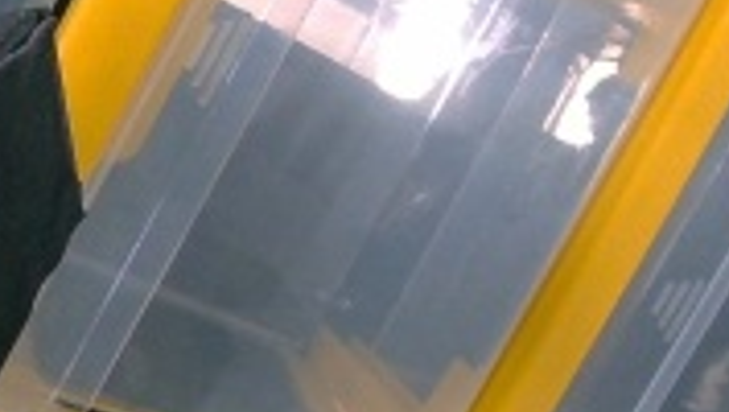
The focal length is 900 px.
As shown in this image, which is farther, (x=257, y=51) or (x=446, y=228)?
(x=446, y=228)

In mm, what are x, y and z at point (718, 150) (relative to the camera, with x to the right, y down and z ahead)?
(64, -10, 161)

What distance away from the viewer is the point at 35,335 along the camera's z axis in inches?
4.92

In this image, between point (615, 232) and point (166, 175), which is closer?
point (166, 175)

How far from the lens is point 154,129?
0.403 feet

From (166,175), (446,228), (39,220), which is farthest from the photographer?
(446,228)

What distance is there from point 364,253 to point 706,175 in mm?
64

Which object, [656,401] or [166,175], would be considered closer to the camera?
[166,175]

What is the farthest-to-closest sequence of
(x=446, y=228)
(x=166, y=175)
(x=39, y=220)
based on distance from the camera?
(x=446, y=228), (x=166, y=175), (x=39, y=220)

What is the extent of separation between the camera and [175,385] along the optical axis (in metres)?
0.140

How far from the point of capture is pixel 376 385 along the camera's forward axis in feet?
0.507

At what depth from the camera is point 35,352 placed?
0.411 feet

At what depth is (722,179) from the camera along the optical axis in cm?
16.3

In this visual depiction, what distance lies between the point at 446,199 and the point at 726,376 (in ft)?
0.274

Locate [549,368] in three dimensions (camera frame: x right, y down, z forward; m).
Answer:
(0.033, 0.029, 0.163)

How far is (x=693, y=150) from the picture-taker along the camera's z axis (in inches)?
6.29

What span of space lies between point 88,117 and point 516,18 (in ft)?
0.231

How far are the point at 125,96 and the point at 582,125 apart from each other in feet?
0.258

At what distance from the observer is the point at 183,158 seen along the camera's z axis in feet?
0.412

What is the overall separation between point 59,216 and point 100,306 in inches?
1.20

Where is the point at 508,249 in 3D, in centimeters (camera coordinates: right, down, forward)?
(2.5, 0.7, 15.6)

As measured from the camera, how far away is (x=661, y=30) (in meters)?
0.155
